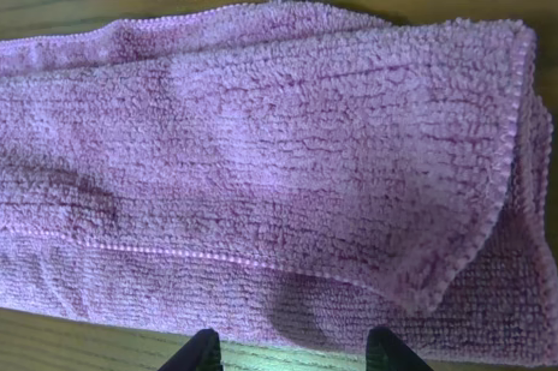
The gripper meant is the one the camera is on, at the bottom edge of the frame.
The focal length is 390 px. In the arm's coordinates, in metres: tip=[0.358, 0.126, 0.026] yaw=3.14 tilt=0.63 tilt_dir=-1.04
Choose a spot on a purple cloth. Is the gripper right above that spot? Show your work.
Purple cloth: pixel (245, 169)
Going straight down, the gripper lands at: (313, 340)
Offset right in the picture ≈ -0.018 m
Offset up in the picture ≈ 0.051 m
Picture right, in the arm's axes = (cos(yaw), sin(yaw)) = (cos(3.14), sin(3.14)) = (-1.000, 0.002)
Picture up, in the arm's axes = (-sin(yaw), cos(yaw)) = (-0.002, -1.000)
Move = offset right * picture right + offset up * picture up = -0.018 * (-1.000, 0.002) + 0.051 * (-0.002, -1.000) = (0.018, -0.051) m
Target = tip + move = (0.358, 0.126) + (0.018, -0.051) = (0.376, 0.075) m
Length of the move = sqrt(0.018^2 + (-0.051)^2) = 0.054 m
Lined up (within 0.02 m)? 0.054 >= 0.02, so no
